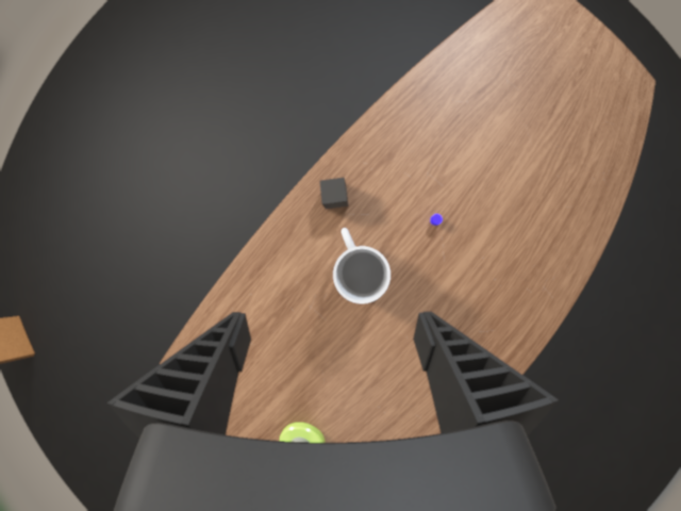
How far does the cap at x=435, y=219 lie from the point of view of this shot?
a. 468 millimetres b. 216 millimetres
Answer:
a.
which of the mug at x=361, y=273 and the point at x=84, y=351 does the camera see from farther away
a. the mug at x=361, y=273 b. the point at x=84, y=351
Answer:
b.
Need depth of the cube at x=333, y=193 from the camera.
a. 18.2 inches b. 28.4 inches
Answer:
a.
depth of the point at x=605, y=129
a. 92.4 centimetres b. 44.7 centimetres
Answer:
b.
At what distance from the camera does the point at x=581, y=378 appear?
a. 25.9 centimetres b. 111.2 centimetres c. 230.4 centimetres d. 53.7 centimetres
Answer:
b.
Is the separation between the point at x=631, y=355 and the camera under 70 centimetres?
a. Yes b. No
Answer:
b.
